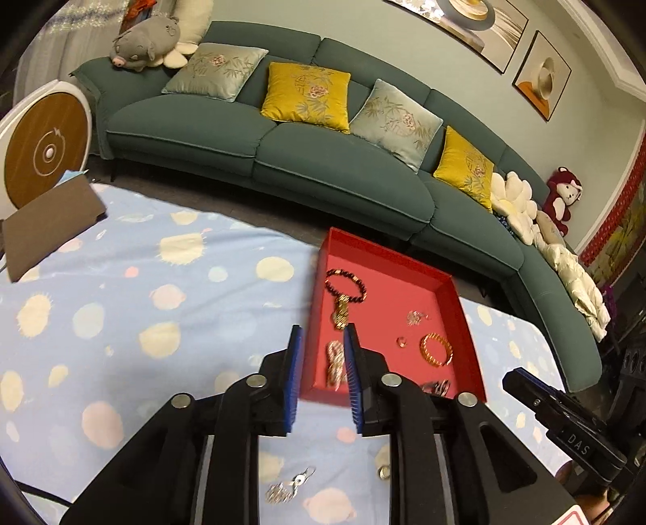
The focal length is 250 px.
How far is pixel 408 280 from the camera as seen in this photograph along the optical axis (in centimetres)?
42.6

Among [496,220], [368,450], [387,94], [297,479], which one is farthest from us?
[496,220]

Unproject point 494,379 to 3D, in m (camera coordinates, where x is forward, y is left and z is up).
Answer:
(0.343, -0.305, -0.193)

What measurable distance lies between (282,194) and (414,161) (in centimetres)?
70.4

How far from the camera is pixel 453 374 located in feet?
1.051

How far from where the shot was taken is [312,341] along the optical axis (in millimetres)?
247

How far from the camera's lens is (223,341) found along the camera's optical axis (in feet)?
0.790

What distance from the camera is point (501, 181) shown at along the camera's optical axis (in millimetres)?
1255

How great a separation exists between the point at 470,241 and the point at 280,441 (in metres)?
1.063

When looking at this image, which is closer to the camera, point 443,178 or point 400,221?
point 400,221

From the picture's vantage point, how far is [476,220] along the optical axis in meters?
0.986

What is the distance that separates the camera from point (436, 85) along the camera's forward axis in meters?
1.133

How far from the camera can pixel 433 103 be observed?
116.1 cm

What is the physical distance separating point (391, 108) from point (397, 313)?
1.115 meters

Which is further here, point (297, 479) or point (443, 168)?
point (443, 168)

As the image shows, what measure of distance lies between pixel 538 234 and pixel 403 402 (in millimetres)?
2047

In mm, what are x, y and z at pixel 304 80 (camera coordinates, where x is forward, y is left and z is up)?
(920, 95, 892)
